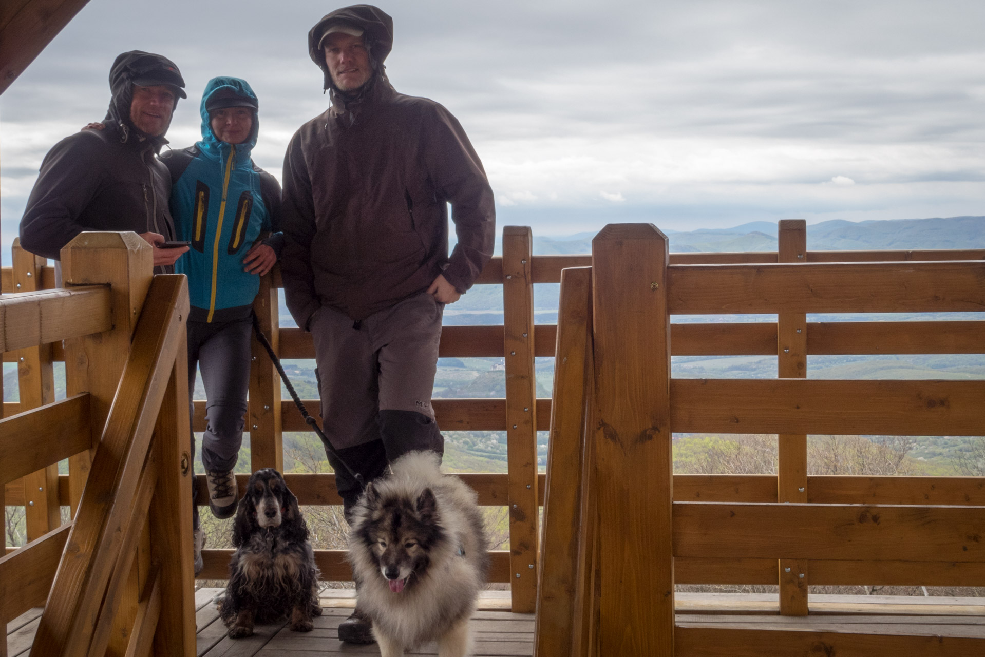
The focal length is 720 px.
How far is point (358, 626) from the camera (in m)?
2.89
